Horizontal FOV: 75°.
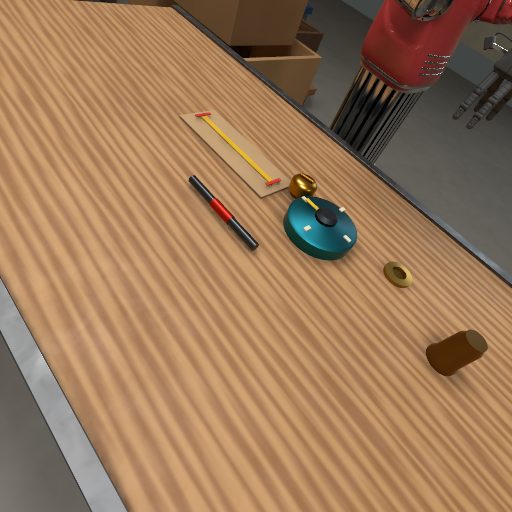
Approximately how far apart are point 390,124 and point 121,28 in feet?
3.284

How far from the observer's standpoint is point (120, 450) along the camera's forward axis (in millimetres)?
408

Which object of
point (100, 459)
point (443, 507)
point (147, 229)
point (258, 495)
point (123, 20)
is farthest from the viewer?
point (123, 20)

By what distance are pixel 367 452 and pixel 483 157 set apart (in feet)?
13.948

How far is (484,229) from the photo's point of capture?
2.739 meters

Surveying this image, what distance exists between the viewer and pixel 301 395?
519 mm

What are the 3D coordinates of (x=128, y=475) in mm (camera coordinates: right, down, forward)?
(-152, 261, 396)

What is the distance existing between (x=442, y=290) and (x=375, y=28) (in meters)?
0.854

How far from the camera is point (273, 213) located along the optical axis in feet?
2.511

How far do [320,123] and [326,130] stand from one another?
0.126ft

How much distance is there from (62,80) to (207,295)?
0.701 m

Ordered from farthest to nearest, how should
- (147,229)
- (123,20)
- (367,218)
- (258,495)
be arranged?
1. (123,20)
2. (367,218)
3. (147,229)
4. (258,495)

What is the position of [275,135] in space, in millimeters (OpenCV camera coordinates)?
(58, -356, 984)

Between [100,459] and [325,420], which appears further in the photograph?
[325,420]

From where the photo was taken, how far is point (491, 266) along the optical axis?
879mm

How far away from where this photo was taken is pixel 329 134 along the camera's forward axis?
1.071 meters

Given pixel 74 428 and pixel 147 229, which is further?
pixel 147 229

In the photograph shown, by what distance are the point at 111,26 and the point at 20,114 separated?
596 millimetres

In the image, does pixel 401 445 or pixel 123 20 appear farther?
pixel 123 20

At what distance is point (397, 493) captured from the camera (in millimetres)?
473

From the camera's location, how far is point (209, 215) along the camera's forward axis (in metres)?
0.701

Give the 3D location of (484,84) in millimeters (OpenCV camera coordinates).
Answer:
(487, -365, 708)

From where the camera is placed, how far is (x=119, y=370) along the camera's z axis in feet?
1.522
